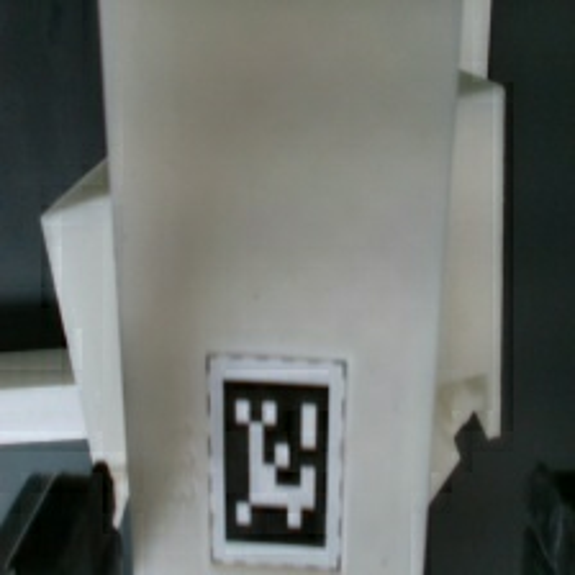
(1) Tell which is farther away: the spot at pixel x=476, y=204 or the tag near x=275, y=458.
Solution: My answer is the spot at pixel x=476, y=204.
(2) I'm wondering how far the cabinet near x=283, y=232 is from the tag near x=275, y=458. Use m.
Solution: I get 0.027 meters.
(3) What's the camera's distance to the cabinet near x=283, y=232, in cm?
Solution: Roughly 7.7 centimeters from the viewpoint.
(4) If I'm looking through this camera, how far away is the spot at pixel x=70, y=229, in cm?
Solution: Around 12.0 centimeters.
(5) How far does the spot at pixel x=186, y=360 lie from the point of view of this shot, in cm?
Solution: 8.1 centimeters, roughly.
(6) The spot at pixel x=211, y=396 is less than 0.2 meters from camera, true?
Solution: yes
